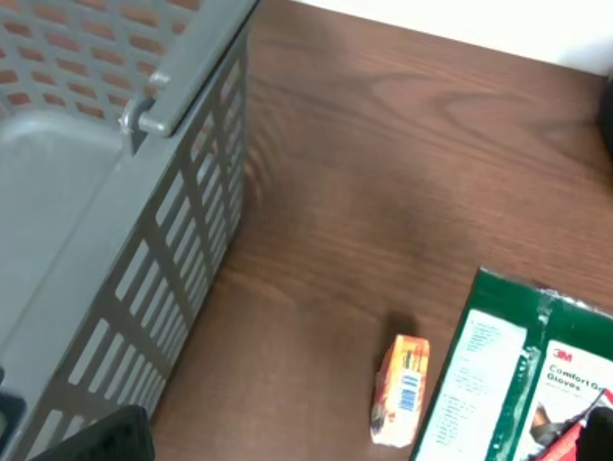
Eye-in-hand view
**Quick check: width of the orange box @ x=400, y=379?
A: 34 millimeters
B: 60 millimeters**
A: 34 millimeters

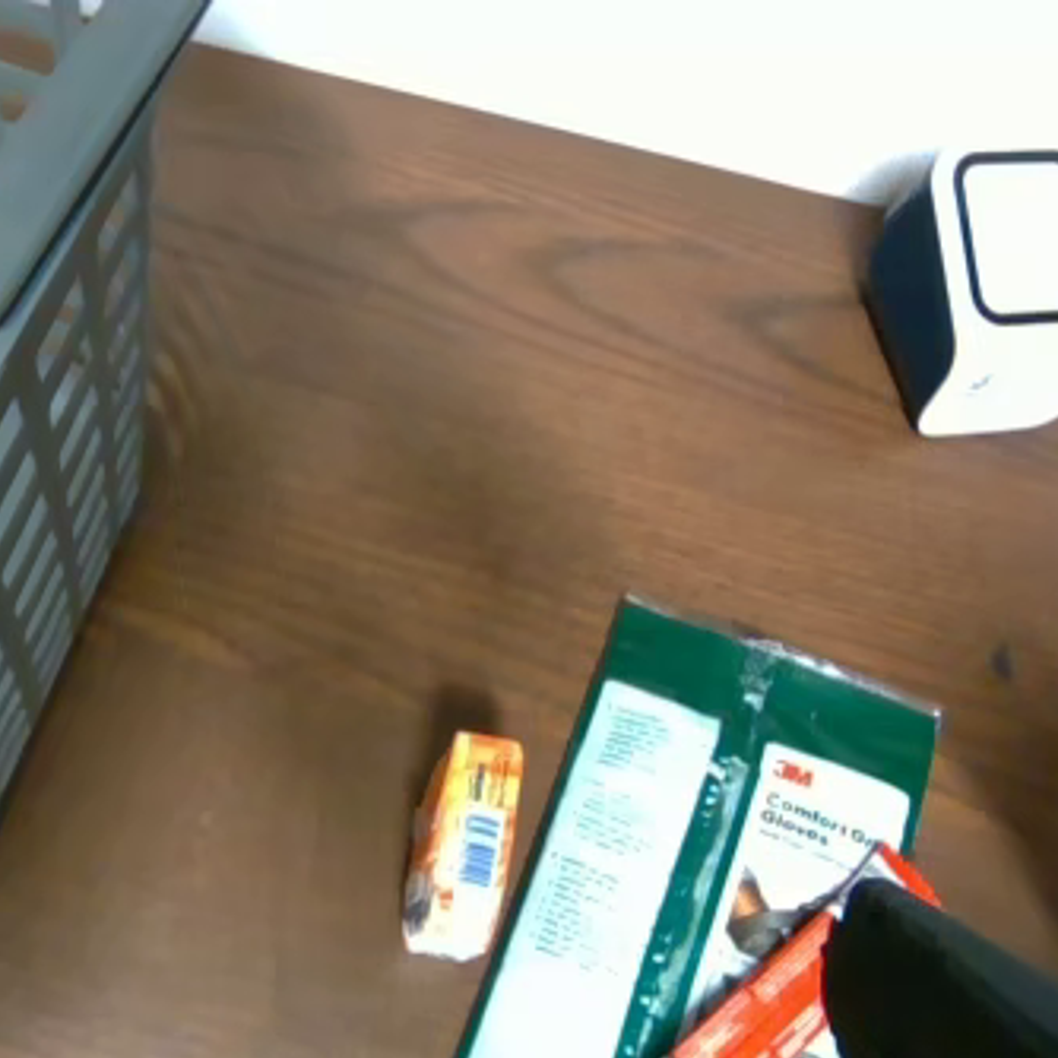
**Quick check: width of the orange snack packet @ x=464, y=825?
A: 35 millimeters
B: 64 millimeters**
A: 35 millimeters

